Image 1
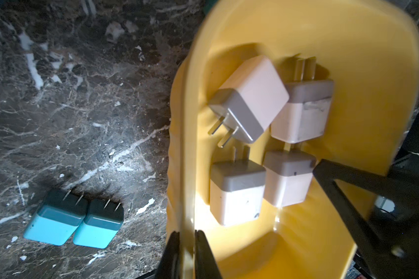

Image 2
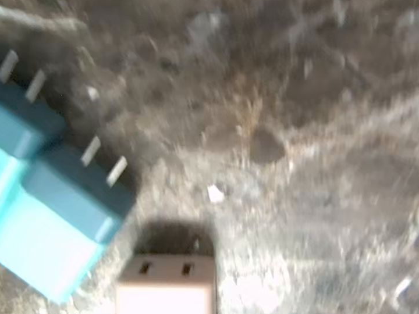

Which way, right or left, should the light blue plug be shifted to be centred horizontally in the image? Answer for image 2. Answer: Right.
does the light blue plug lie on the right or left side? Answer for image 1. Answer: Left.
